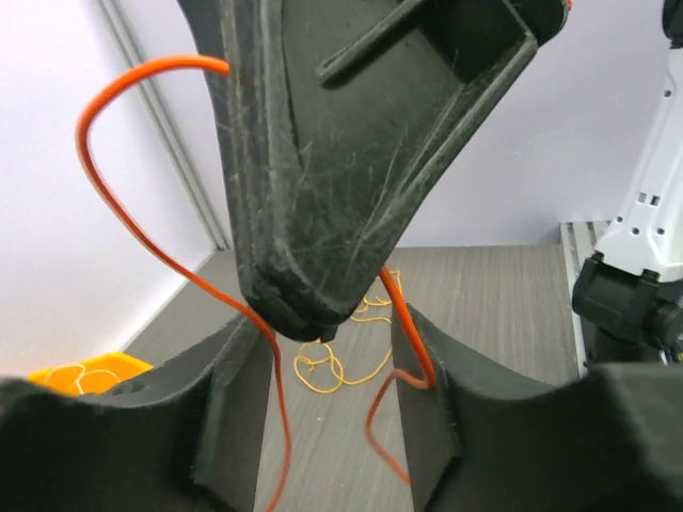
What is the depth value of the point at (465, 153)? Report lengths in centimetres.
about 69.3 centimetres
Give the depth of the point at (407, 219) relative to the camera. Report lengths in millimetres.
about 62 millimetres
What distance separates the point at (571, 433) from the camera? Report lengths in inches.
about 1.6 inches
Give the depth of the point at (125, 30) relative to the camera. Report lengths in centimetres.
about 74.4 centimetres
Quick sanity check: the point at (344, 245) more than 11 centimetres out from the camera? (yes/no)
no
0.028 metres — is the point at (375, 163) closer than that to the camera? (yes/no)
no
